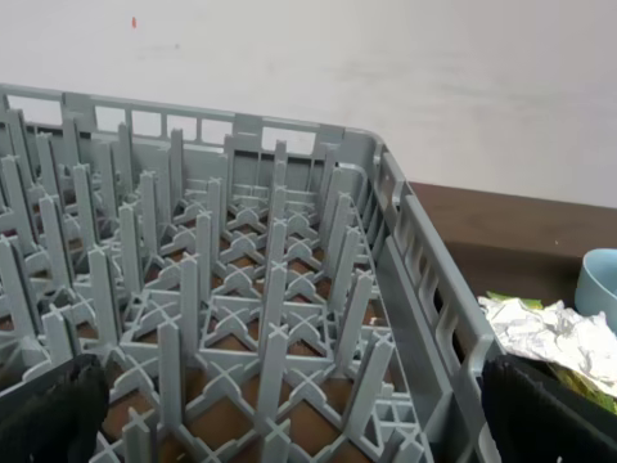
<question>Determine the distance from point 247,102 to point 107,57.
Options: 11 centimeters | 7 centimeters | 20 centimeters | 34 centimeters</question>
<answer>20 centimeters</answer>
<question>Along the viewing direction, how far away is point 160,255?
Options: 38 centimeters | 19 centimeters</question>
<answer>38 centimeters</answer>
<question>What's the distance to point 501,120 from the camera position?
Options: 38 centimeters | 60 centimeters</question>
<answer>60 centimeters</answer>
<question>What's the z-distance of point 555,50 from the camera?
Options: 31 centimeters | 56 centimeters</question>
<answer>56 centimeters</answer>
<question>What distance separates point 160,255 from point 503,412?
Options: 34 centimeters | 21 centimeters</question>
<answer>34 centimeters</answer>
